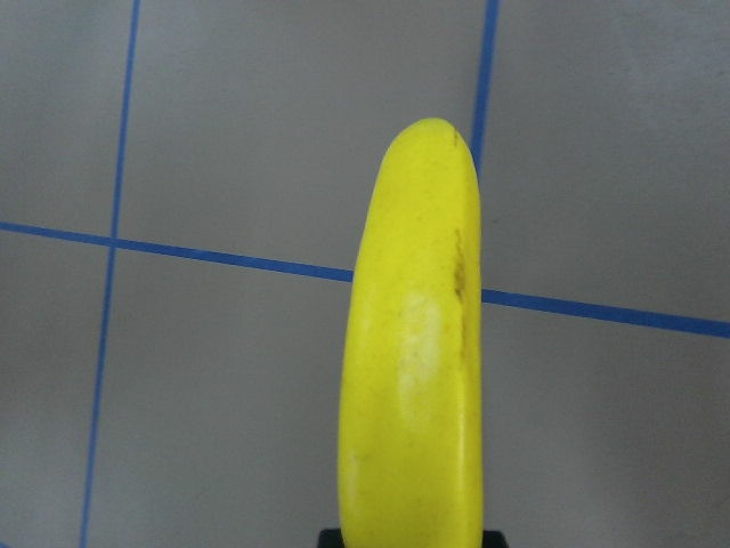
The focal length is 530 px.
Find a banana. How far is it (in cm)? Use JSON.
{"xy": [408, 459], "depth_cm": 13.0}
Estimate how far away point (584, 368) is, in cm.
36.9
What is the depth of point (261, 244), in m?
0.496
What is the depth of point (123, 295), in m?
0.576
